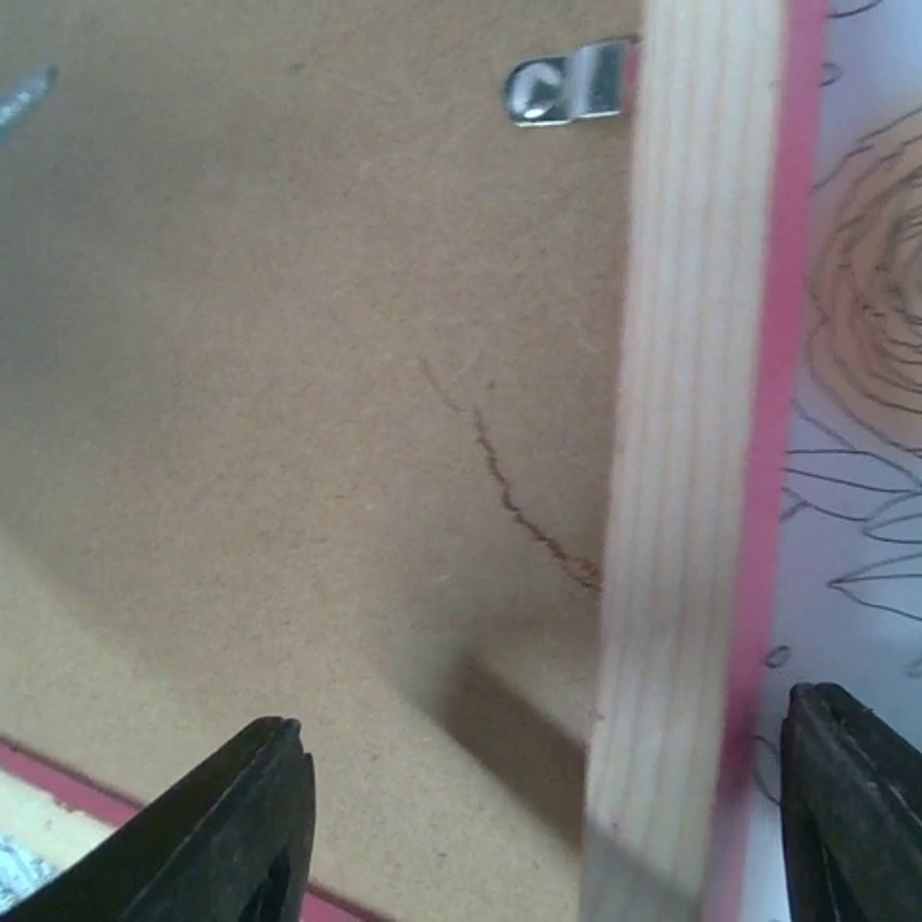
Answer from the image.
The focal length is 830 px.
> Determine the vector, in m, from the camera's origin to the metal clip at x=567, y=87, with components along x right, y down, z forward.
[0.008, -0.043, 0.093]
